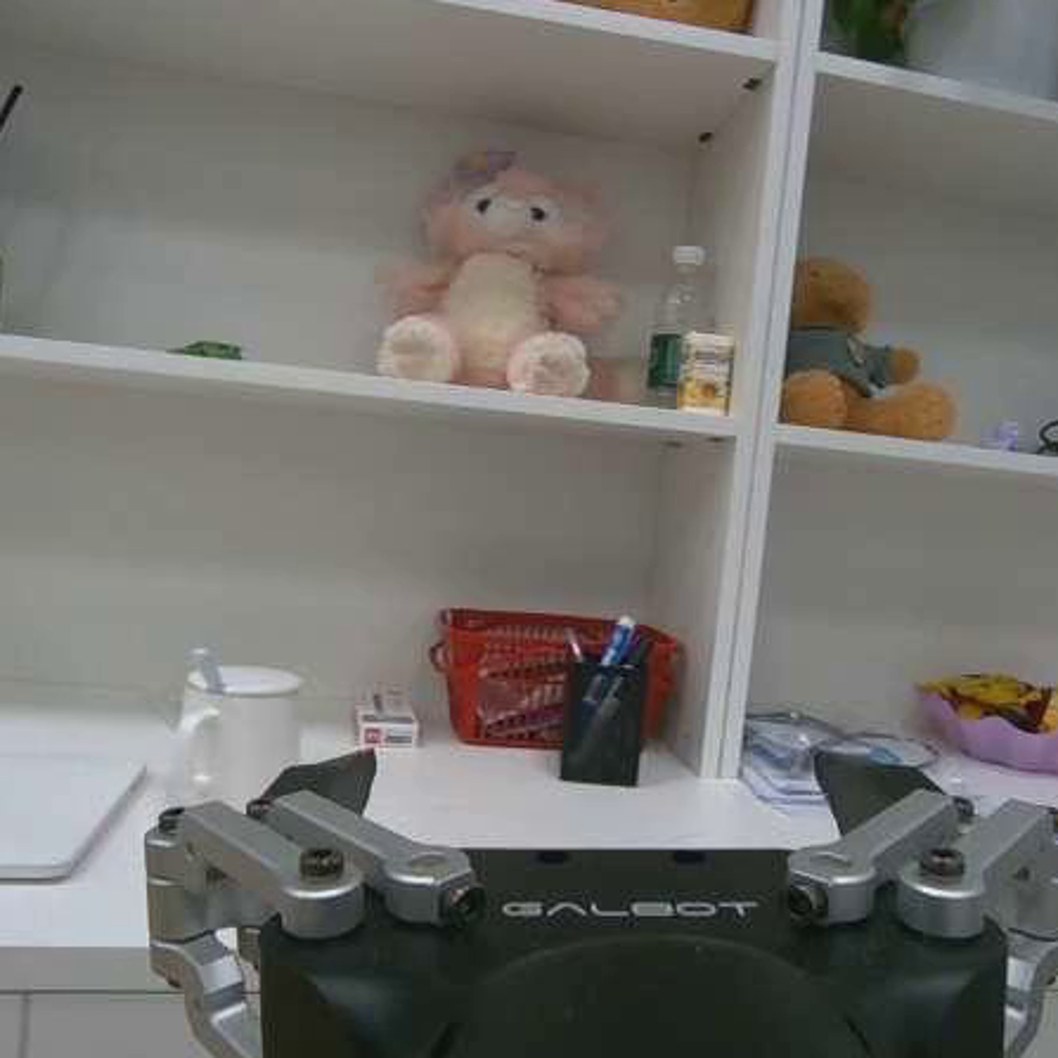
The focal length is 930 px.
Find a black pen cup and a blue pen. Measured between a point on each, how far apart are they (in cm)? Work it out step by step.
Black pen cup: at (600, 723), depth ≈ 84.4 cm
Blue pen: at (616, 642), depth ≈ 89.2 cm
Gap across the image ≈ 7.1 cm
Depth gap = 89.2 − 84.4 = 4.8 cm
Straight-line distance = √(gap across the image² + depth gap²) = √(7.1² + 4.8²) = 8.6 cm
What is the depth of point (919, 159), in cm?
103.2
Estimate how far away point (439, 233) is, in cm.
97.3
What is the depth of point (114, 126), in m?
0.975
